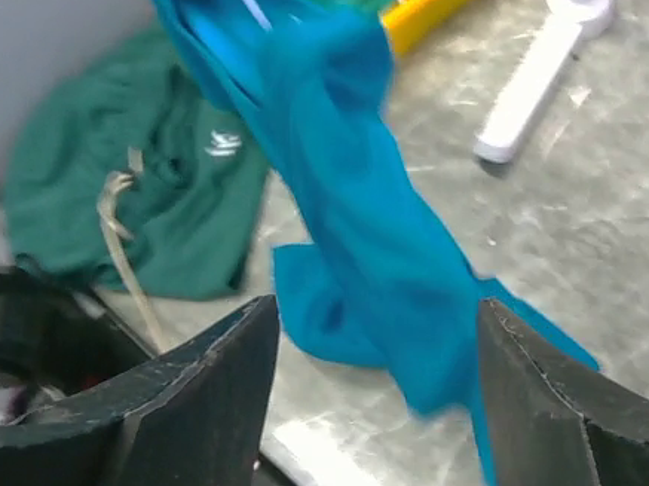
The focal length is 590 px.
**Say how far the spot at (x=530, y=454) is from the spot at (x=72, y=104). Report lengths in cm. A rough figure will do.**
approx 71 cm

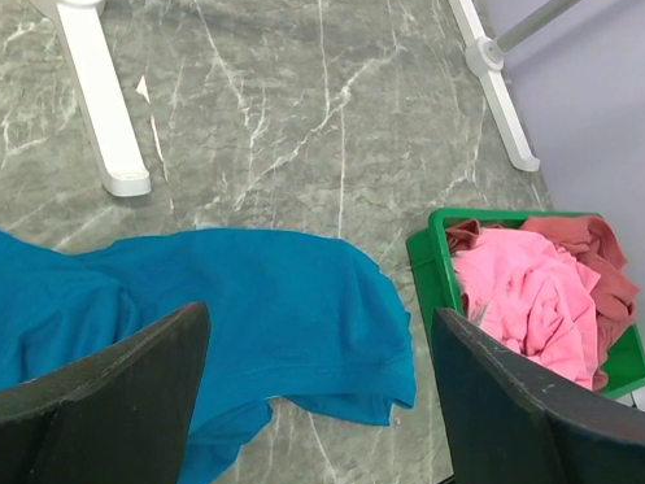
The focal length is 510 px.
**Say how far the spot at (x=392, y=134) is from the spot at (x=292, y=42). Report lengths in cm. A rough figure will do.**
approx 16 cm

